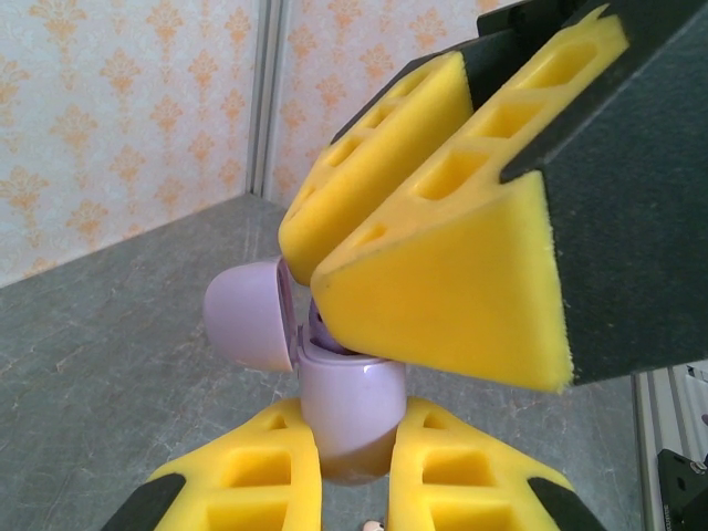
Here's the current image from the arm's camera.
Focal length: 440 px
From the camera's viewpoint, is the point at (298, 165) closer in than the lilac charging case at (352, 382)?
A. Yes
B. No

B.

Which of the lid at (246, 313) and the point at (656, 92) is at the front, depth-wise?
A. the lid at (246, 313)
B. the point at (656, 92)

B.

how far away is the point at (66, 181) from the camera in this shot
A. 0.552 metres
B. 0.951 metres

A.

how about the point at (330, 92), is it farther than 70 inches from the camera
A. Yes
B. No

B.

